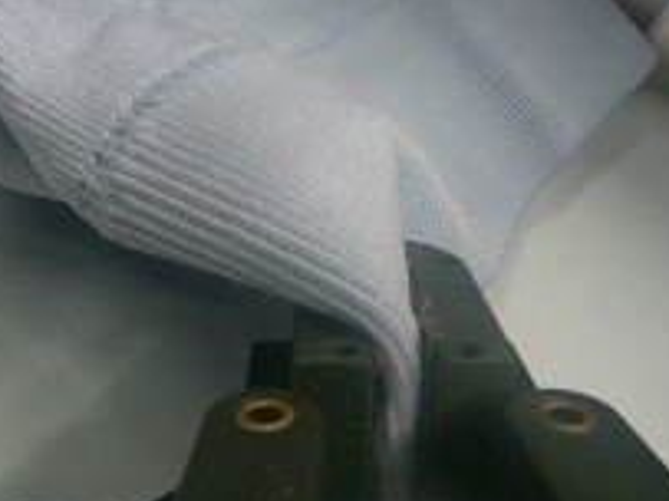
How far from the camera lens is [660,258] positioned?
7.45 inches

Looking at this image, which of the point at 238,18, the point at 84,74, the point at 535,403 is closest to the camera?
the point at 535,403

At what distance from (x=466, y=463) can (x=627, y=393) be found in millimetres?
99

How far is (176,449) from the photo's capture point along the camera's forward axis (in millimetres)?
124

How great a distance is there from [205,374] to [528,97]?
112 millimetres

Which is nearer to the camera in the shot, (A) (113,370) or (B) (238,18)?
(A) (113,370)

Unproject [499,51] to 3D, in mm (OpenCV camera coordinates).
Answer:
(43, -53, 193)

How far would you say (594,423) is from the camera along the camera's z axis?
72 millimetres

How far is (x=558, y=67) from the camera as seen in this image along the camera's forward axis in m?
0.199

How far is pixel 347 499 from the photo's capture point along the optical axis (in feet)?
0.250

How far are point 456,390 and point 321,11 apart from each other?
12.8 centimetres

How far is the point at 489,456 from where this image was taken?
0.076 metres

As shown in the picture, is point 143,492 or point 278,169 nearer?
point 278,169

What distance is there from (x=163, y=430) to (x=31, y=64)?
0.065 m

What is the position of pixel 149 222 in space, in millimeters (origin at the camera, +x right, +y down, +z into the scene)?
(-25, -4, 94)

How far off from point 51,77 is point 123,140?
0.049 feet

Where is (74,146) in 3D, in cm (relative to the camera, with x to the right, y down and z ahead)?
(-3.5, -1.4, 9.4)

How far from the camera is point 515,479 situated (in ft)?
0.227

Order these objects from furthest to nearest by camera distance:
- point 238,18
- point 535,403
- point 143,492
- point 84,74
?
point 238,18
point 143,492
point 84,74
point 535,403

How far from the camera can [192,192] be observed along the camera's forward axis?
92mm

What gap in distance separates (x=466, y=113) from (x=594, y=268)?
0.050 metres

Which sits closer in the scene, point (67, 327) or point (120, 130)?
point (120, 130)

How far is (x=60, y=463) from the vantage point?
0.114 metres
